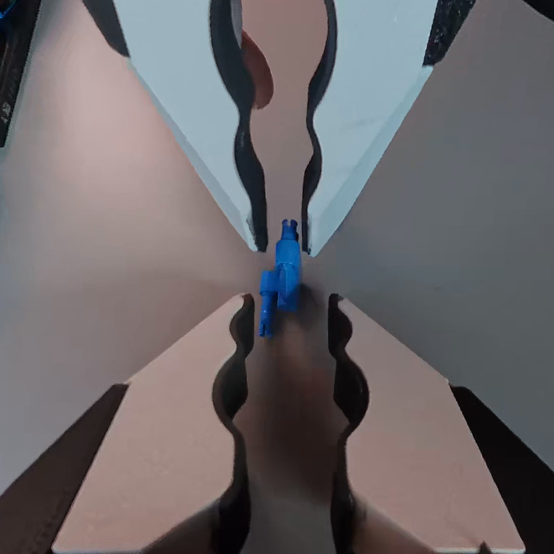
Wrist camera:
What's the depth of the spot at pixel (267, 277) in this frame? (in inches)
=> 6.4 inches.
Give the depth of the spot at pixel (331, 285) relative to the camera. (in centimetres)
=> 16.6 centimetres.
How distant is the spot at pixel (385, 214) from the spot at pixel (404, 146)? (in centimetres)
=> 3.3 centimetres.
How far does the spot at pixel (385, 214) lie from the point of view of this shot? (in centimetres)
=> 17.7 centimetres.
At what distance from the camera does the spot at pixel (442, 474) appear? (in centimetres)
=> 7.0 centimetres.
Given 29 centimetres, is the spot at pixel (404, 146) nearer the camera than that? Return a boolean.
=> True
